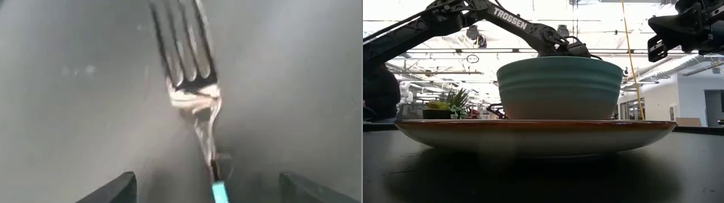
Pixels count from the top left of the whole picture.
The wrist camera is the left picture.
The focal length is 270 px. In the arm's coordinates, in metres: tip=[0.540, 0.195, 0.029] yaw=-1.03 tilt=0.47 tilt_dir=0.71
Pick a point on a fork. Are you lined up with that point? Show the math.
Fork: at (203, 136)
Going straight down, the gripper lands at: (210, 185)
Offset right in the image ~ -0.002 m
Offset up in the image ~ 0.020 m
Image right, in the arm's axes = (cos(yaw), sin(yaw)) = (cos(-1.03), sin(-1.03)) = (0.515, -0.857)
Image up, in the arm's axes = (-sin(yaw), cos(yaw)) = (0.857, 0.515)
Move = offset right * image right + offset up * image up = -0.002 * (0.515, -0.857) + 0.020 * (0.857, 0.515) = (0.016, 0.012) m
Goal = tip + move = (0.540, 0.195) + (0.016, 0.012) = (0.556, 0.207) m
Length of the move = sqrt(0.016**2 + 0.012**2) = 0.02000 m
Lined up (within 0.02 m)? 0.02000 >= 0.02, so no
